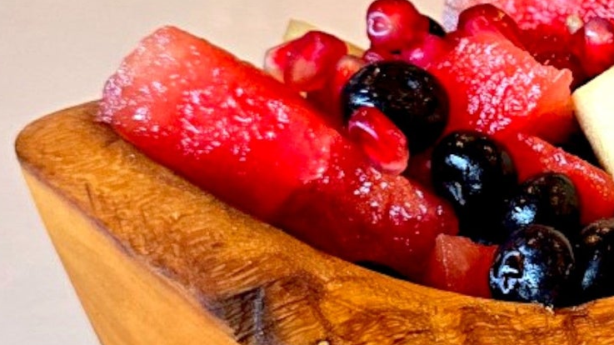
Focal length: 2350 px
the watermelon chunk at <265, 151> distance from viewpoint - 35 centimetres
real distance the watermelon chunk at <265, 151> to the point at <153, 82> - 2 centimetres
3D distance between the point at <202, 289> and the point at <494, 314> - 4 centimetres
